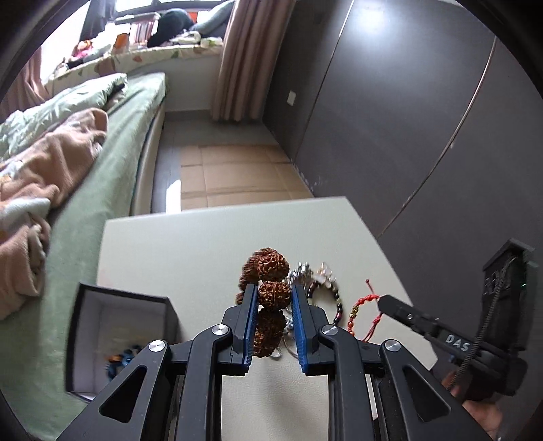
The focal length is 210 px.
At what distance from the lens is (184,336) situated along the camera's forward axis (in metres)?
0.191

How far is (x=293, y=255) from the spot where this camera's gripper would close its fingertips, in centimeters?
16.4

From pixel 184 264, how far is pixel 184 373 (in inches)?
7.78

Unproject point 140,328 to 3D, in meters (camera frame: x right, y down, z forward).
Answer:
(-0.142, 0.100, 0.175)

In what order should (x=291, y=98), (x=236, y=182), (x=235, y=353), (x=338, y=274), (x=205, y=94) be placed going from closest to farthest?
1. (x=235, y=353)
2. (x=338, y=274)
3. (x=236, y=182)
4. (x=291, y=98)
5. (x=205, y=94)

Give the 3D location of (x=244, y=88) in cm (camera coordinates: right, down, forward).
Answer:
(-20.8, -105.5, 122.0)

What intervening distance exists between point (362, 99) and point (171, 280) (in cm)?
89.1

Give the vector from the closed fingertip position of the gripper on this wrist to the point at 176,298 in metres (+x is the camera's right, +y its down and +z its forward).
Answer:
(-0.110, 0.038, 0.084)

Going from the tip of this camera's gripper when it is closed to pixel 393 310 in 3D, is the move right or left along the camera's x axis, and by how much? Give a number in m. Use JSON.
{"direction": "right", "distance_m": 0.113}

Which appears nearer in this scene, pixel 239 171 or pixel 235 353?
pixel 235 353

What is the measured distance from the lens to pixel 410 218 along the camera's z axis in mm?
586

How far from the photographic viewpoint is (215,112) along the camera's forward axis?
1317 mm

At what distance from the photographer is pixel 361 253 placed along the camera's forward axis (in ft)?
1.052

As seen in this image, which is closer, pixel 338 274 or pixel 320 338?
pixel 320 338

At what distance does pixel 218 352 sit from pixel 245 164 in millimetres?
1197

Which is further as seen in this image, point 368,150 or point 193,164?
point 193,164

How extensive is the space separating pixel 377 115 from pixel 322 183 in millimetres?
468

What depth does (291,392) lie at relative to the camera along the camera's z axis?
17.7 centimetres

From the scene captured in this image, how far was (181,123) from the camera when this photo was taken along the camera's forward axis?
1.351 meters

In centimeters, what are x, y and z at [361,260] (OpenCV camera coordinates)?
(14.1, 3.9, 31.1)

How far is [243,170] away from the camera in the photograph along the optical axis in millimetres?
1122

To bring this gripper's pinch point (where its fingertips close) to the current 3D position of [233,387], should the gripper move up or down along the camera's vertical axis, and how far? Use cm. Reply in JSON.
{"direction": "down", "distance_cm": 12.0}

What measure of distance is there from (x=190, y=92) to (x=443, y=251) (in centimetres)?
178.6

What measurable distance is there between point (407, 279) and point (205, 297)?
0.680 meters

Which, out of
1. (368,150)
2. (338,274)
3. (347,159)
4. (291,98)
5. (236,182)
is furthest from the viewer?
(291,98)

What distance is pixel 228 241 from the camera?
0.922 ft

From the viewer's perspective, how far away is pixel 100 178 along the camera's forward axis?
0.972 ft
